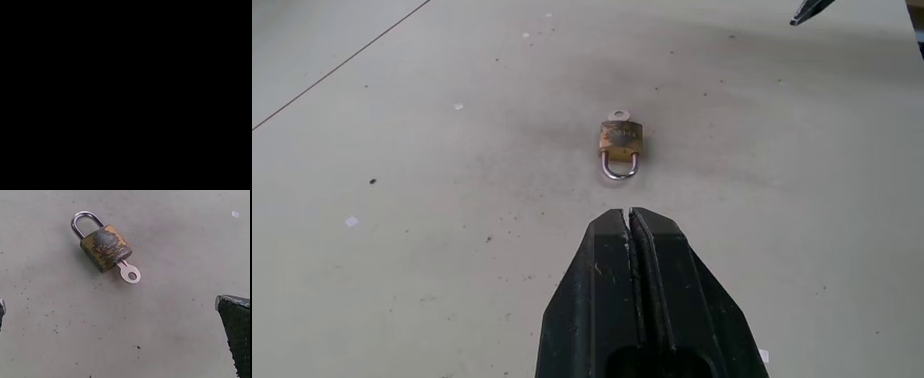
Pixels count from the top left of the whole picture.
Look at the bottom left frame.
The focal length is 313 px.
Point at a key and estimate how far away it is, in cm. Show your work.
Location: (128, 271)
Endpoints: (118, 262), (138, 281)
Size in pixels = sqrt((138 - 118)^2 + (281 - 262)^2) = 28 px
True size ≈ 1.6 cm
Distance = focal length * true size / size in pixels = 313 * 1.6 / 28 = 17.9 cm
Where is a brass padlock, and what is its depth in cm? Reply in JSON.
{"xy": [104, 246], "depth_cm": 18.4}
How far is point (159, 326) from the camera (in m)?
0.17
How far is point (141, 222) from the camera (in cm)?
20.6
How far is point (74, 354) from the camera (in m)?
0.16
